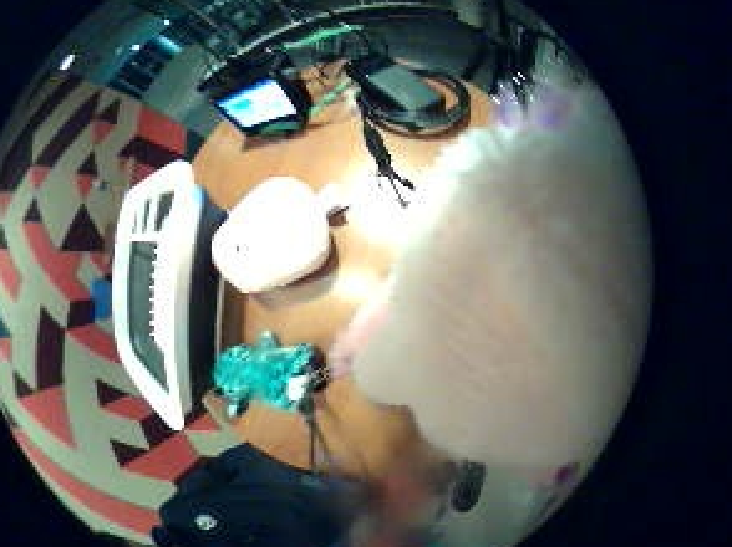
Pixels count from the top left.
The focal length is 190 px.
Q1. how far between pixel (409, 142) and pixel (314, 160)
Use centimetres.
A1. 14.3

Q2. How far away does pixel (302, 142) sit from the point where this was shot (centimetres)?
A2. 26.5

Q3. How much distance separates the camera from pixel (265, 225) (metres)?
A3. 0.169

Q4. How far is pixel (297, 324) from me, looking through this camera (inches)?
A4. 9.6

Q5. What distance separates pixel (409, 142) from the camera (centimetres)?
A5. 24.6

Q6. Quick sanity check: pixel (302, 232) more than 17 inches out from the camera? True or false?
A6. false

